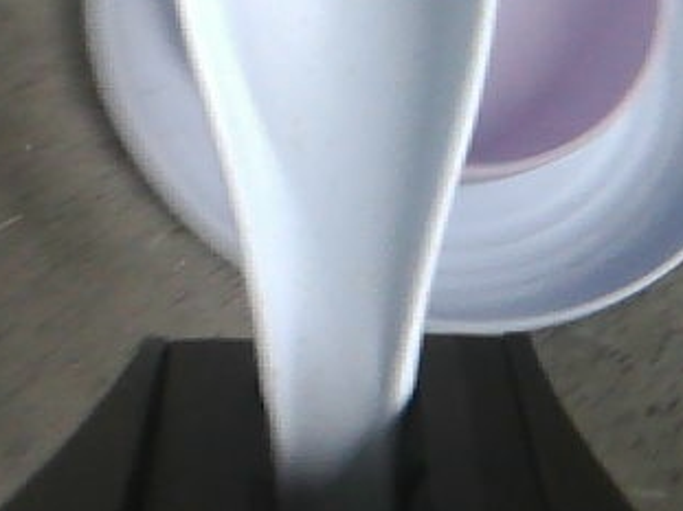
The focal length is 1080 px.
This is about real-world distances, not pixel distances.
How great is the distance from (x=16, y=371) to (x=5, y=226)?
4.5 centimetres

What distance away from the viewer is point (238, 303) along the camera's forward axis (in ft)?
1.103

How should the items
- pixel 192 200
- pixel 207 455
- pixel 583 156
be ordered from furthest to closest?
1. pixel 583 156
2. pixel 192 200
3. pixel 207 455

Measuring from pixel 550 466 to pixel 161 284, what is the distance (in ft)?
0.820

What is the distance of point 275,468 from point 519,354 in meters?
0.028

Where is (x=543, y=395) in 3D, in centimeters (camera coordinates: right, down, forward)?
(1.9, 1.3, 10.5)

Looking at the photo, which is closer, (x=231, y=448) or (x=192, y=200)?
(x=231, y=448)

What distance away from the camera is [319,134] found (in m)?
0.116

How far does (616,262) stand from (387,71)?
0.769 feet

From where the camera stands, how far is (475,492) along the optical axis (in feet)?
0.306

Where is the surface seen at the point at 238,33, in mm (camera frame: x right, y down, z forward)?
(-11, -24, 116)

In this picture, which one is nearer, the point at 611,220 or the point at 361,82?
the point at 361,82

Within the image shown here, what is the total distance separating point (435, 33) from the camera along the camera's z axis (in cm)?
11.4

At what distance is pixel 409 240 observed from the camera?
0.113 meters

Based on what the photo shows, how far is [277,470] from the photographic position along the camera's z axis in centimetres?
10.1

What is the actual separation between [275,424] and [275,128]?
32 millimetres

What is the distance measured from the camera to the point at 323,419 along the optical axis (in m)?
0.107

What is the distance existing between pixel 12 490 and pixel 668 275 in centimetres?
21.4

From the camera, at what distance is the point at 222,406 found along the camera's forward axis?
0.105 metres

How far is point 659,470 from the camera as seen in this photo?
1.123ft

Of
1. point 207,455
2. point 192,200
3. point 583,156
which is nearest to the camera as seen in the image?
point 207,455

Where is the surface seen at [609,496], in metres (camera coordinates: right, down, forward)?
(0.022, 0.019, 0.091)

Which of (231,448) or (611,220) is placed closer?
(231,448)
